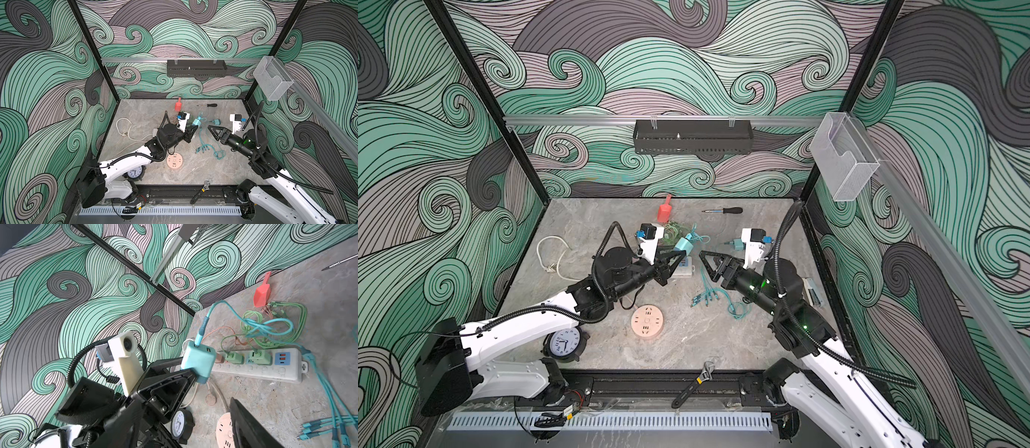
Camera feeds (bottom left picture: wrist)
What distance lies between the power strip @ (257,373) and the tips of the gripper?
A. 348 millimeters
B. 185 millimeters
A
